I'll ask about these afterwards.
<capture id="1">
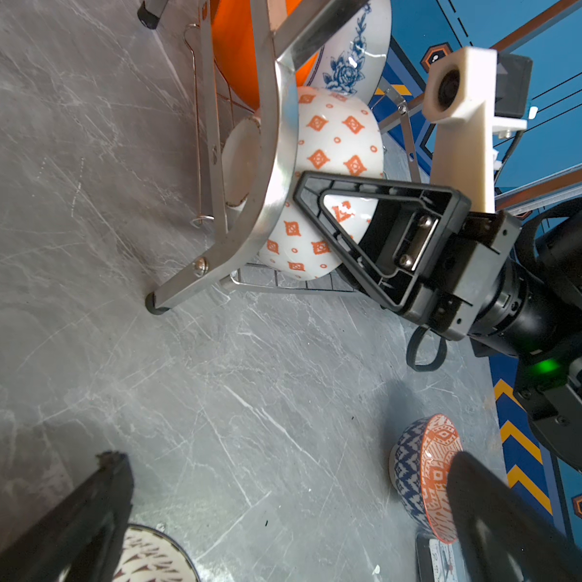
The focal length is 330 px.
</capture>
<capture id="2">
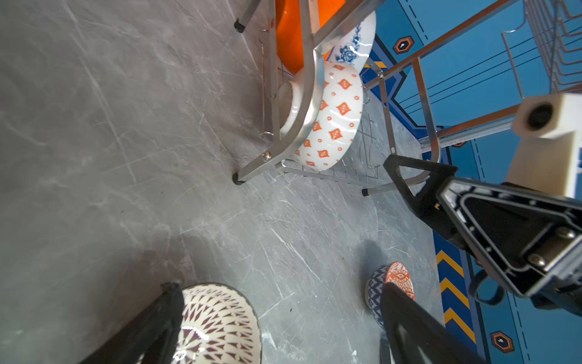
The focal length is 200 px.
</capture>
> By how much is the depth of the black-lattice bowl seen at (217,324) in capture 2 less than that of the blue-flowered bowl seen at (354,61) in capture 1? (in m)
0.036
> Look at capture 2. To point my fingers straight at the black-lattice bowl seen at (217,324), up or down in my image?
down
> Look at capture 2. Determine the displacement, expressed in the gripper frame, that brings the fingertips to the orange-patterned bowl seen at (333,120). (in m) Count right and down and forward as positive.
(+0.049, -0.048, +0.130)
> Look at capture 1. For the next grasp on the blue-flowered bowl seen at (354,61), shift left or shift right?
right
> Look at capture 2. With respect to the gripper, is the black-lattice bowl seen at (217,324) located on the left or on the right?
left
